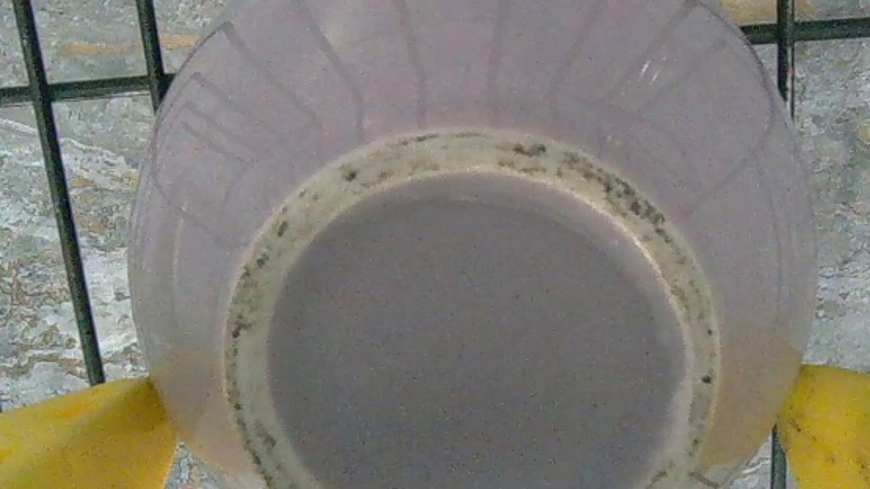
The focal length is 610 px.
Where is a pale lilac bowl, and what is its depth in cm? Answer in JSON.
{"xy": [472, 256], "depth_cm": 6.2}
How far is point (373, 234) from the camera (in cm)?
6.2
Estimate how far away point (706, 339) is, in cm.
6.5
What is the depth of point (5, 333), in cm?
16.1
